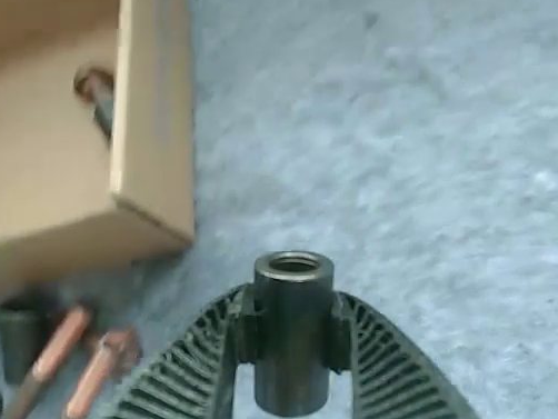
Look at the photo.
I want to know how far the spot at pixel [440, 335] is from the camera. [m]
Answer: Close to 0.173 m.
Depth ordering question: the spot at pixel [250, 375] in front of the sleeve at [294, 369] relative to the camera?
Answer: No
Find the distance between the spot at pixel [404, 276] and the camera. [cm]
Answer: I'd say 18.5 cm.
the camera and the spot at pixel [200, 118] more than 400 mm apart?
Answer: No
